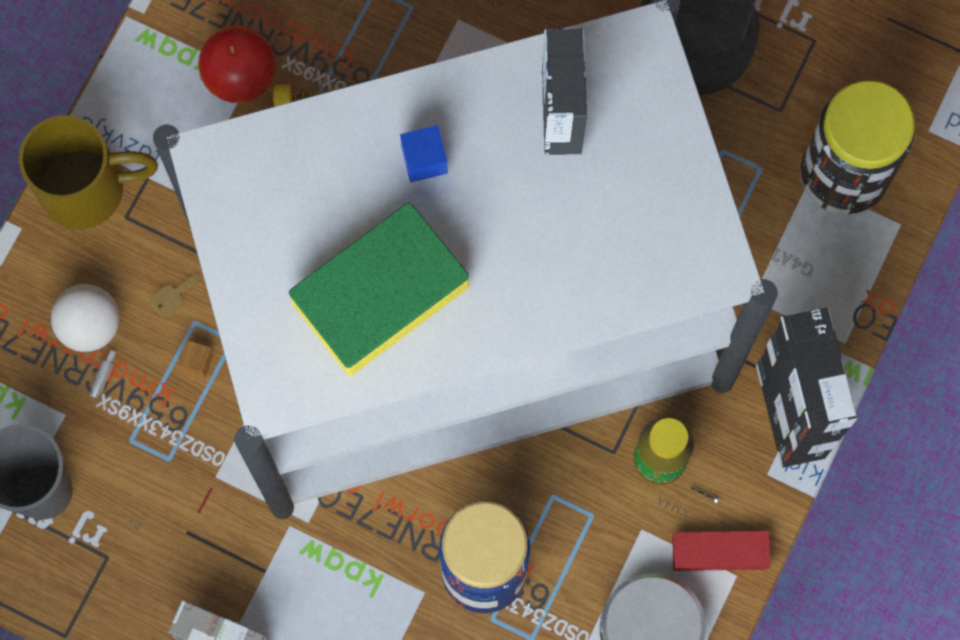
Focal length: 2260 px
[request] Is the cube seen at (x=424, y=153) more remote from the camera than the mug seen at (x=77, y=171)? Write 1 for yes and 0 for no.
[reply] 0
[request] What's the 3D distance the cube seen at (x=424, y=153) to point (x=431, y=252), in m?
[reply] approximately 0.08 m
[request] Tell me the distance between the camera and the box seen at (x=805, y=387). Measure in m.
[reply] approximately 1.74 m
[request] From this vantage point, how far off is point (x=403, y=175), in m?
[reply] approximately 1.66 m
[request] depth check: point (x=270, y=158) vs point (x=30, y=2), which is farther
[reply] point (x=30, y=2)
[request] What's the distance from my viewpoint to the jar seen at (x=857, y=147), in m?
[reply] approximately 1.82 m
